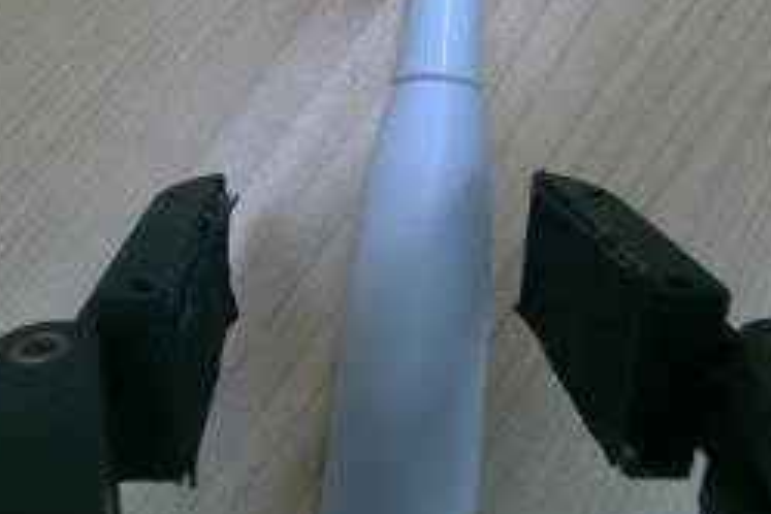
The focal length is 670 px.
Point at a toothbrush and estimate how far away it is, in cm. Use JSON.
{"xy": [419, 283], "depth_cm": 11.3}
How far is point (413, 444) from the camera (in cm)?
10.9
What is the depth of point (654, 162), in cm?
12.9
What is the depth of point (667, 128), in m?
0.130
